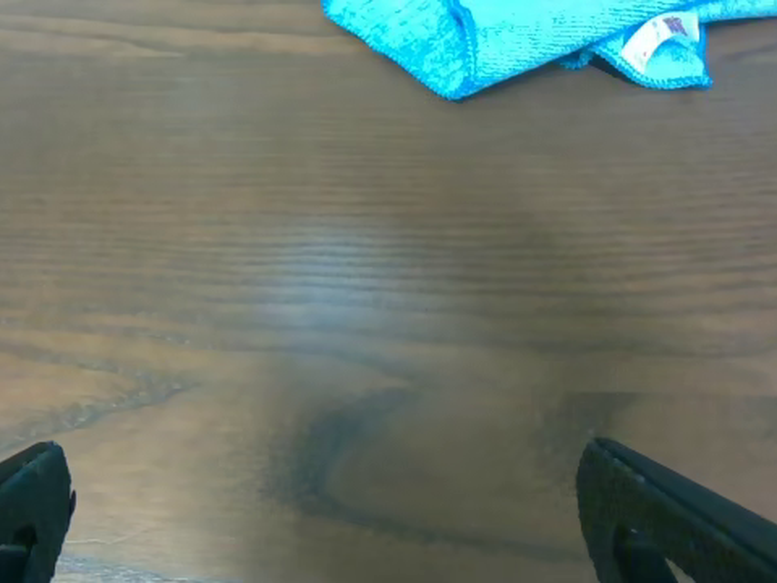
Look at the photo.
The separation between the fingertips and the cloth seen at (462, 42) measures 24.0 cm.
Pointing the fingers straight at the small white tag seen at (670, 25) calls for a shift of 17.0 cm to the right and 8.3 cm up.
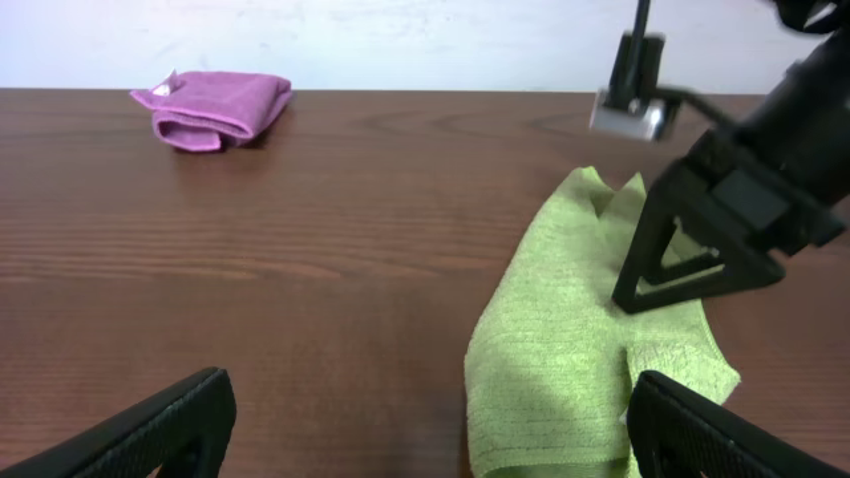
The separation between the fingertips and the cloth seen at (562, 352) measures 18.9 cm.
